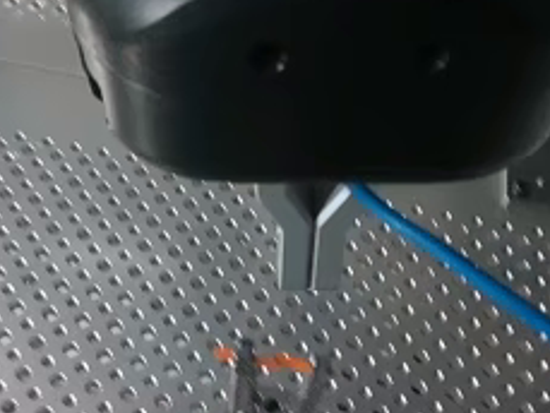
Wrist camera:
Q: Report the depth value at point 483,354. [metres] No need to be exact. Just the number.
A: 0.43
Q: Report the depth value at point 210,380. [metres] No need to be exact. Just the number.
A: 0.41
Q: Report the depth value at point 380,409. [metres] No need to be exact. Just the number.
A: 0.41
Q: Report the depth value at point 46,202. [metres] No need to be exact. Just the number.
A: 0.48
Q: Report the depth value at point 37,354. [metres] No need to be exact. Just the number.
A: 0.41
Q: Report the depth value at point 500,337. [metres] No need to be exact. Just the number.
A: 0.44
